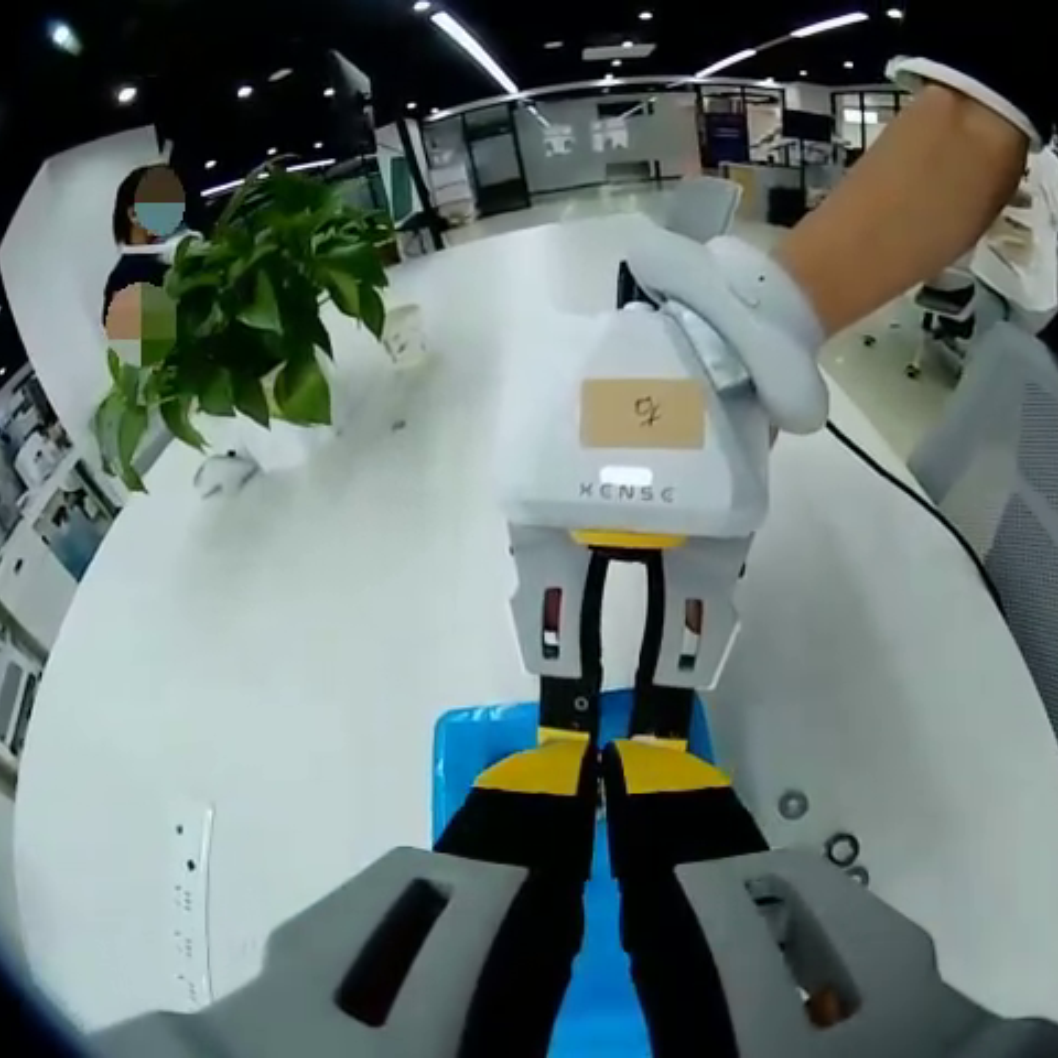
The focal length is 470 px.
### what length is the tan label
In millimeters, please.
25 millimetres.

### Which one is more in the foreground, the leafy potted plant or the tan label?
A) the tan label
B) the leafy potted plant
A

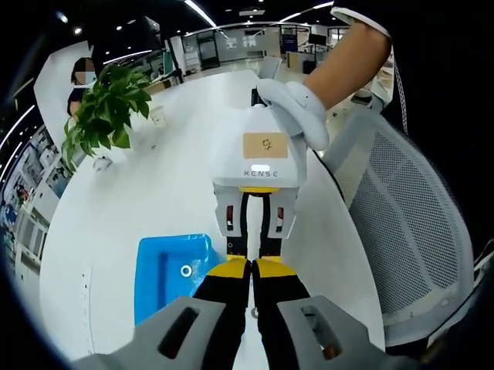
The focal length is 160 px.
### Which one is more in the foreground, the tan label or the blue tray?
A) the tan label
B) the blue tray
A

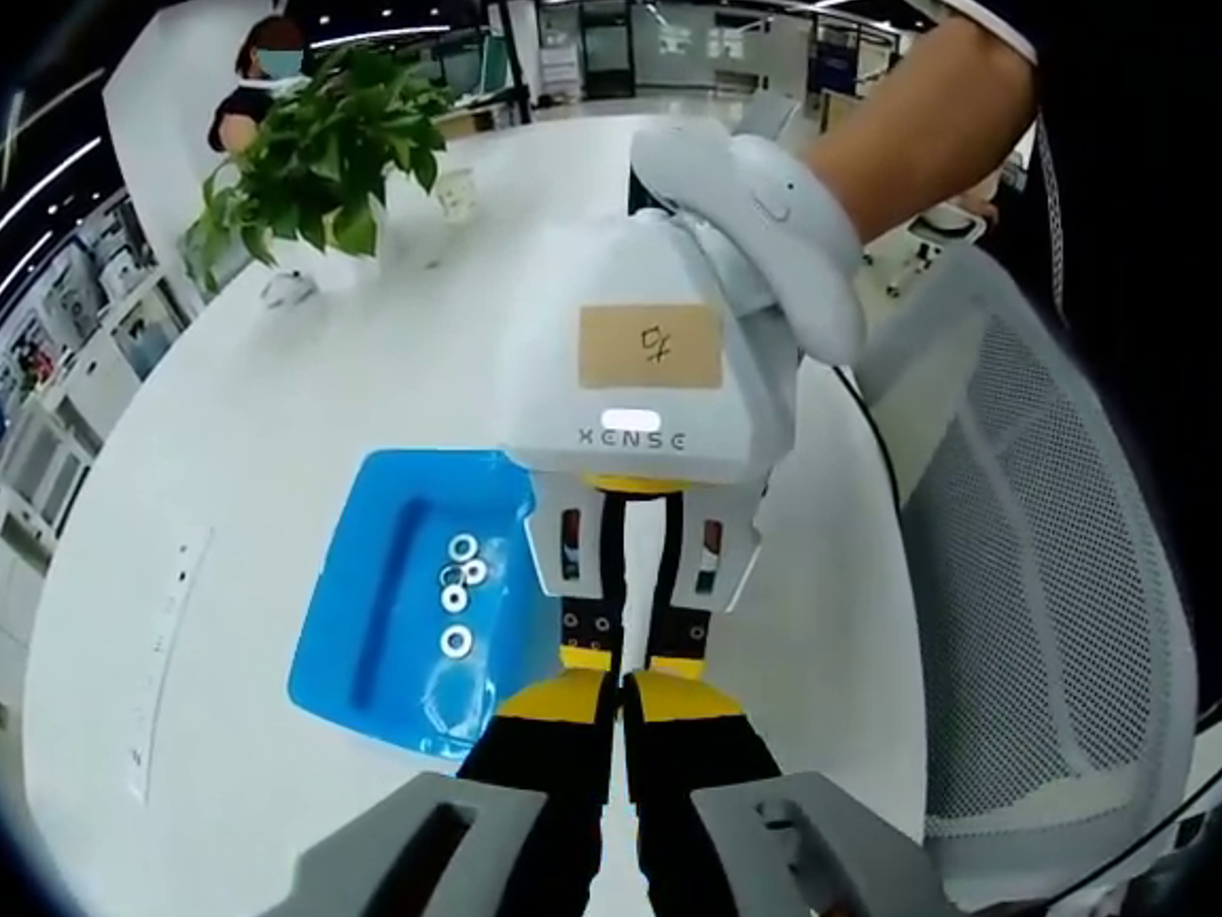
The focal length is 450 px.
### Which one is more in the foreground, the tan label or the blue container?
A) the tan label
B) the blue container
A

